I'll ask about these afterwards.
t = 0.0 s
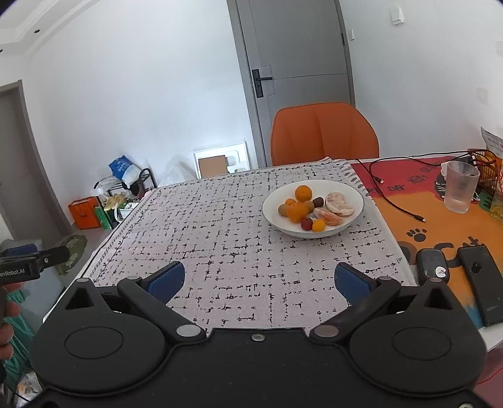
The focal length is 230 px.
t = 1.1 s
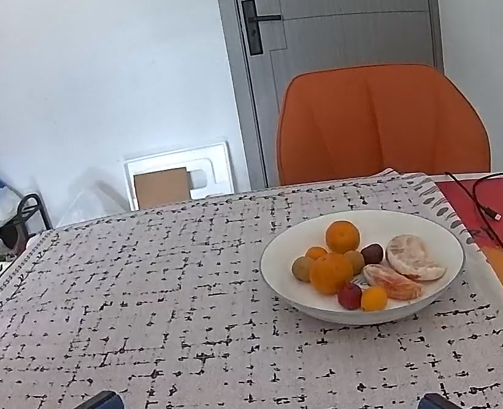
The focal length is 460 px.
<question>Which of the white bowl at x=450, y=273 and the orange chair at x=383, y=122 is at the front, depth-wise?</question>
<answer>The white bowl</answer>
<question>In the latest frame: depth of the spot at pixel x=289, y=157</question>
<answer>913 mm</answer>
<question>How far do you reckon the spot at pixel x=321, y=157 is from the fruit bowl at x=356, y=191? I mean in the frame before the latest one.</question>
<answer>553 mm</answer>
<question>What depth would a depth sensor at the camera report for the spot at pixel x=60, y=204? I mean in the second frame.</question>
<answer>2095 mm</answer>
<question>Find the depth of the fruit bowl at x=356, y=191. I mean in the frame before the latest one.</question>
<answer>467 mm</answer>
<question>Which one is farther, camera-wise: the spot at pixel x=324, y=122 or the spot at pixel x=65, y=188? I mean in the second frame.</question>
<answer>The spot at pixel x=65, y=188</answer>
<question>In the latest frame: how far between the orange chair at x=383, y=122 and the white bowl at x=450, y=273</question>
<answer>641 mm</answer>
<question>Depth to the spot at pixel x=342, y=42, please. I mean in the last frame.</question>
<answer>1793 mm</answer>
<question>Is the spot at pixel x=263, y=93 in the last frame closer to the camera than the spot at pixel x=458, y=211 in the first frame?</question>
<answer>Nope</answer>
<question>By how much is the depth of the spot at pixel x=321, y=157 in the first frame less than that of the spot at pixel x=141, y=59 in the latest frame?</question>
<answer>870 mm</answer>
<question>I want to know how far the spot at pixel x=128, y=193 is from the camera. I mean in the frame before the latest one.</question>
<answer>2003 mm</answer>
